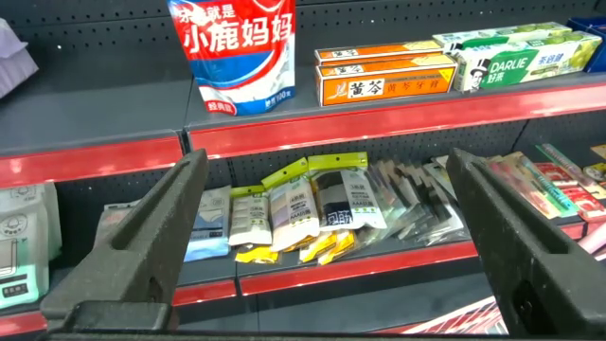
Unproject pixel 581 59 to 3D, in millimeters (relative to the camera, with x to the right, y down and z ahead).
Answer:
(419, -165, 466)

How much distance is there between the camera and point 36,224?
27.09 inches

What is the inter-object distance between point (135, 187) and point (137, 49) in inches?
14.52

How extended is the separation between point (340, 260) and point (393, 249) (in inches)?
5.41

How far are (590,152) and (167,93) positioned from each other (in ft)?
4.251

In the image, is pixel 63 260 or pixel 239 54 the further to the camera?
pixel 63 260

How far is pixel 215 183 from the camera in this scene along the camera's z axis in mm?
846

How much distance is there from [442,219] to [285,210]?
0.406 m

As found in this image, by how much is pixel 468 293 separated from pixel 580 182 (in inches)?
20.88

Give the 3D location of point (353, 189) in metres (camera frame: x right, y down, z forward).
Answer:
(0.124, 0.049, 0.750)

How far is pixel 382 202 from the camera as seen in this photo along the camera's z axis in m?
0.785

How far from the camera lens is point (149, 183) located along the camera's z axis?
794 millimetres

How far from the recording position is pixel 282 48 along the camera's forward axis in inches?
15.15

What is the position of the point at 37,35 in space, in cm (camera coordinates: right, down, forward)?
(-47.2, -23.9, 55.5)

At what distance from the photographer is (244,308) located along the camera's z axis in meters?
1.025

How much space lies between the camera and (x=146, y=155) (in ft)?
1.286

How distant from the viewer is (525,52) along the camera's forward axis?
431 mm

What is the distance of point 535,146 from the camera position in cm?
103.0

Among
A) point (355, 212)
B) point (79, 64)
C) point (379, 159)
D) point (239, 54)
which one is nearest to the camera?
point (239, 54)

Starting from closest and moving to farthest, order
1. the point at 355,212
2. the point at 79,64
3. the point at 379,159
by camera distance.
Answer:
1. the point at 79,64
2. the point at 355,212
3. the point at 379,159

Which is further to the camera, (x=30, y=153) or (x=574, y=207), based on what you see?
(x=574, y=207)

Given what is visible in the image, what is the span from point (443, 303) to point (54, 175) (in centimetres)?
121.2

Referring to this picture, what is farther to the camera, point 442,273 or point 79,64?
point 442,273
